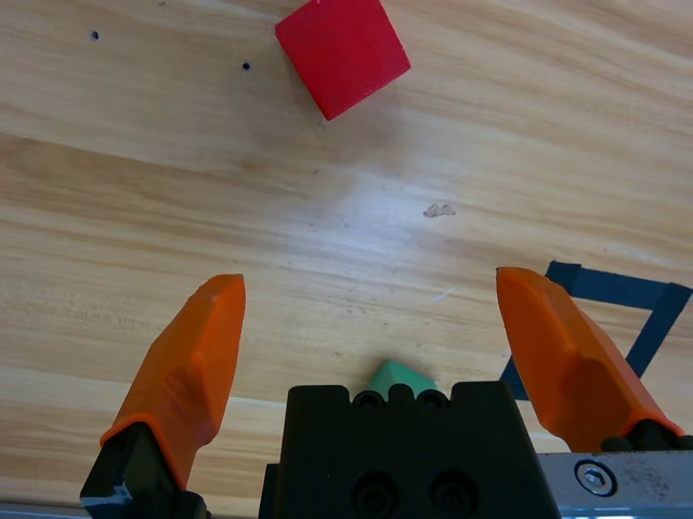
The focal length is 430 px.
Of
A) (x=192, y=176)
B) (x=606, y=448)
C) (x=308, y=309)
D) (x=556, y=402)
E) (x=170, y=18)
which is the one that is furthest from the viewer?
(x=308, y=309)

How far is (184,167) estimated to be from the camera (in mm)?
214

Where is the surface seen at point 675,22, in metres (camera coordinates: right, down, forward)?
(0.160, -0.117, 0.205)

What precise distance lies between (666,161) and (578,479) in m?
0.234

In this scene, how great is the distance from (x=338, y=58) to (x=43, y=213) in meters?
0.171

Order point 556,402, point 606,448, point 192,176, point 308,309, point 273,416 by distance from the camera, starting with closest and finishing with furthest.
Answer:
point 606,448, point 556,402, point 192,176, point 308,309, point 273,416

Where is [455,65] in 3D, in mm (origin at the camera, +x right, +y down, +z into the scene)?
(53, -96, 206)

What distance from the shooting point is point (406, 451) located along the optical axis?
0.221ft

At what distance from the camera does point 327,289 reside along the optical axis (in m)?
0.248

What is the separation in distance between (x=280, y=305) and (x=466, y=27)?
0.173 meters

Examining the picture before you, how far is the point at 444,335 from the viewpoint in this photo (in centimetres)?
26.7

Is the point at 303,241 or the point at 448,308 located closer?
the point at 303,241

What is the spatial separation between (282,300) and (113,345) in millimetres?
105

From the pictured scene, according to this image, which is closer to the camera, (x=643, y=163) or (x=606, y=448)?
(x=606, y=448)

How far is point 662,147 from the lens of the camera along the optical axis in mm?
230

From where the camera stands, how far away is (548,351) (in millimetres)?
105

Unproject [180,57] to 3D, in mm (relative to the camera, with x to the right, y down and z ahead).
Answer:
(-76, -95, 195)

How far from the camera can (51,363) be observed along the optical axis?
252 millimetres

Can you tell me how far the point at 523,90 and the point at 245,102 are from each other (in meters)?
0.138

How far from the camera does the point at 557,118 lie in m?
0.219

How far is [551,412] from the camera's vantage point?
0.104 meters

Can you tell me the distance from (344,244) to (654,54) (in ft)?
0.601
